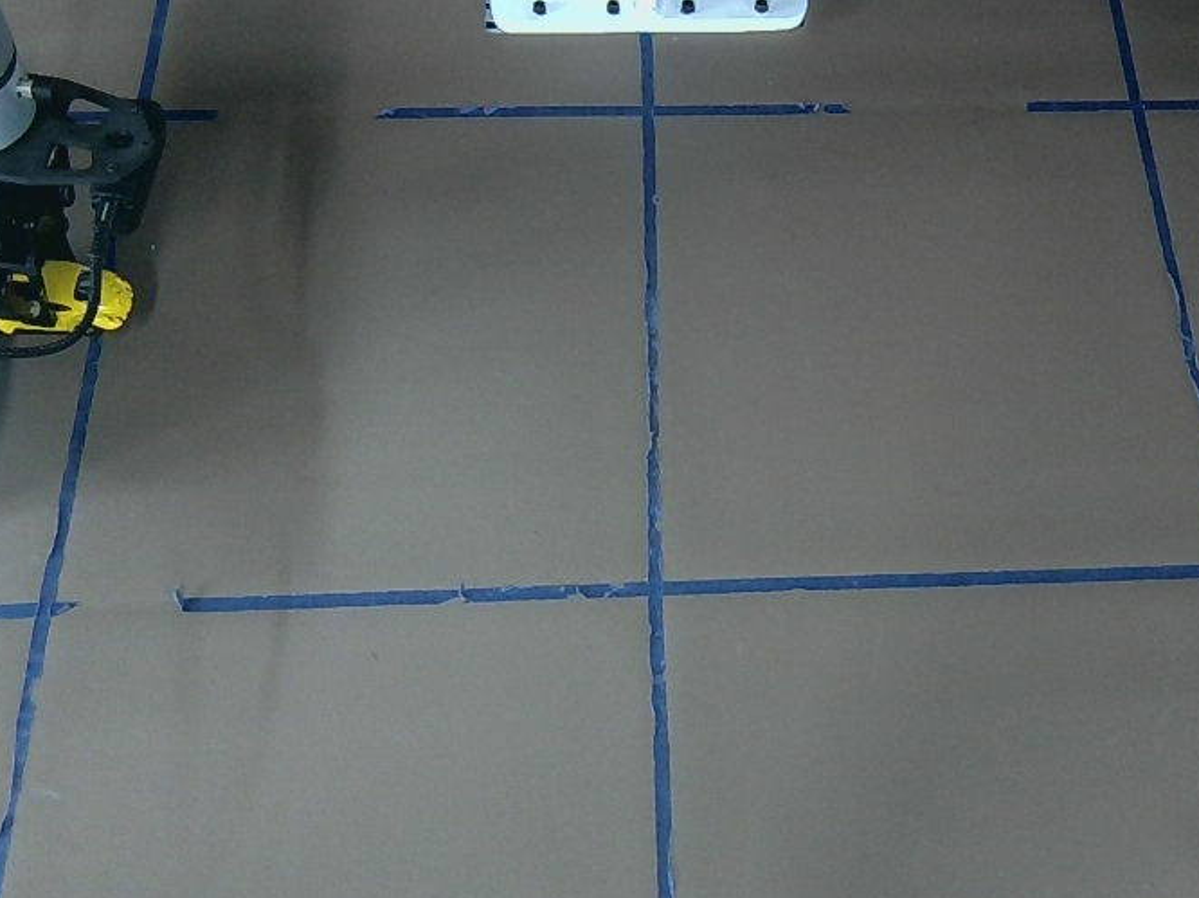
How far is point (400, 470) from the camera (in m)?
0.858
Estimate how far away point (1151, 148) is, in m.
1.007
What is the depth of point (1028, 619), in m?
0.837
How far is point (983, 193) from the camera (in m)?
0.972
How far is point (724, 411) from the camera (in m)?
0.887
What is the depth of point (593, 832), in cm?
77.0
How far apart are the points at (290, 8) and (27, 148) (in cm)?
36.0
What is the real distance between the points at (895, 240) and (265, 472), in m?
0.490
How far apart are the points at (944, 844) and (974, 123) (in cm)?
56.3
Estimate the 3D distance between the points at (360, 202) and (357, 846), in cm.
47.3
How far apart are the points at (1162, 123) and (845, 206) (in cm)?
27.7
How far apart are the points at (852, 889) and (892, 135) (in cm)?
57.2
